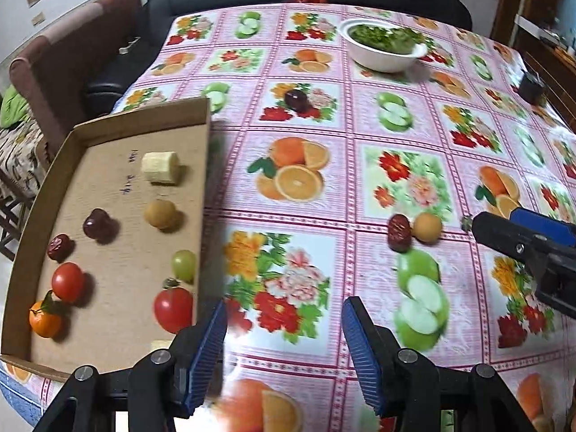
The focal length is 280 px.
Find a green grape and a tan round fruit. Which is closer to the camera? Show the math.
Green grape: pixel (184, 264), depth: about 19.6 cm
Tan round fruit: pixel (160, 215), depth: about 21.7 cm
Comparison: 19.6 < 21.7
Answer: green grape
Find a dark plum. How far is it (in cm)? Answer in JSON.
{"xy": [296, 100], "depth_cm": 30.5}
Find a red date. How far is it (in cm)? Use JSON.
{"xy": [60, 247], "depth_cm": 20.5}
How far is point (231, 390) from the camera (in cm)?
16.7
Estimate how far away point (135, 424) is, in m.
0.047
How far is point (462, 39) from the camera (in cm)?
41.0
